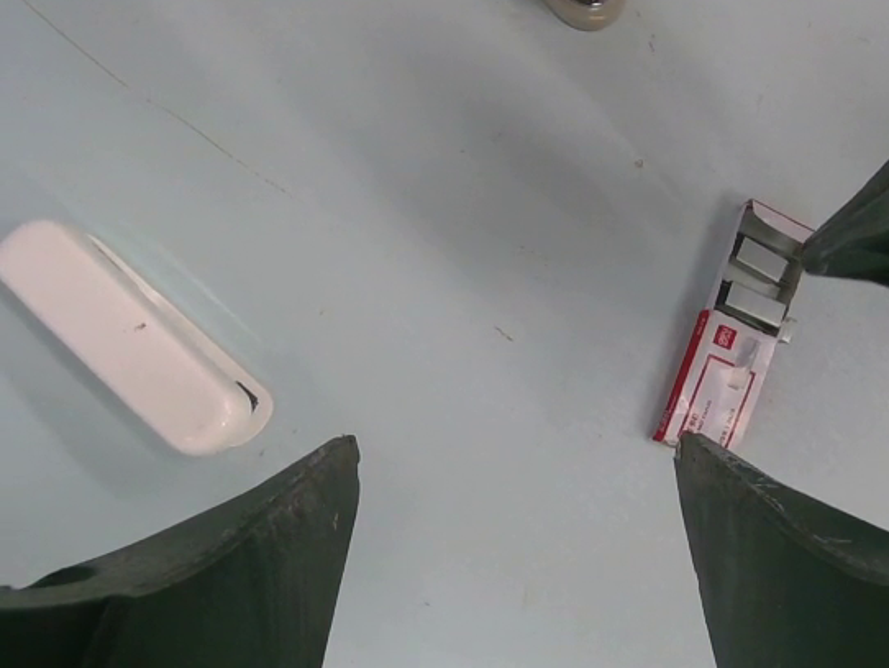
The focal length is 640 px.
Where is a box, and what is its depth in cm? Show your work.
Location: (742, 327)
Edges: (699, 318), (775, 349)
Size in pixels = √((775 - 699)² + (349 - 318)²) = 82 px
Real size ≈ 4.1 cm
Depth = focal length × real size / size in pixels = 640 × 4.1 / 82 = 32.0 cm
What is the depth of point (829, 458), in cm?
33.0
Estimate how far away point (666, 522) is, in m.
0.311
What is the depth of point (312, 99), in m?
0.275
